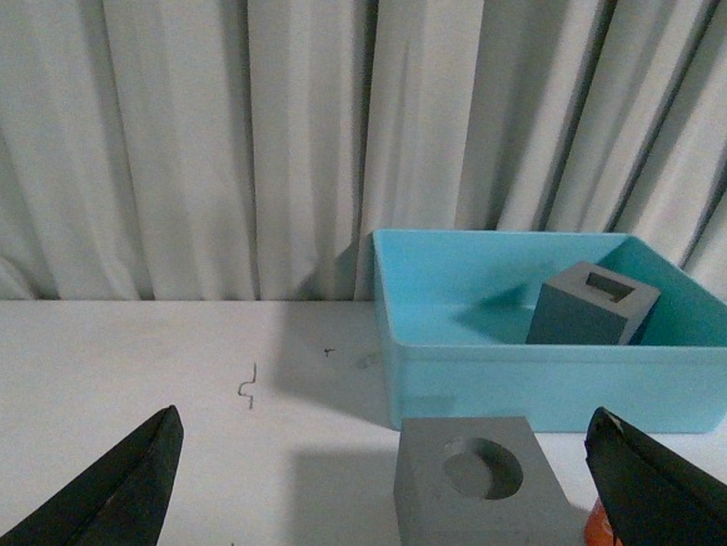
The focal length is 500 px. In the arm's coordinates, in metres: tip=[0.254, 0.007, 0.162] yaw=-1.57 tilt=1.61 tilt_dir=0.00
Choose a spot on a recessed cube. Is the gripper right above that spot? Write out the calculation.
Recessed cube: at (477, 507)
Going straight down, the gripper lands: below the picture
Offset right in the picture ~ 0.085 m
Offset up in the picture ~ 0.122 m
Picture right, in the arm's axes = (cos(yaw), sin(yaw)) = (cos(-1.57), sin(-1.57)) = (0.001, -1.000)
Picture up, in the arm's axes = (-sin(yaw), cos(yaw)) = (1.000, 0.001)
Move = offset right * picture right + offset up * picture up = 0.085 * (0.001, -1.000) + 0.122 * (1.000, 0.001) = (0.122, -0.085) m
Target = tip + move = (0.254, 0.007) + (0.122, -0.085) = (0.376, -0.078) m
Length of the move = sqrt(0.122**2 + (-0.085)**2) = 0.149 m
Lined up (within 0.02 m)? 0.149 >= 0.02, so no
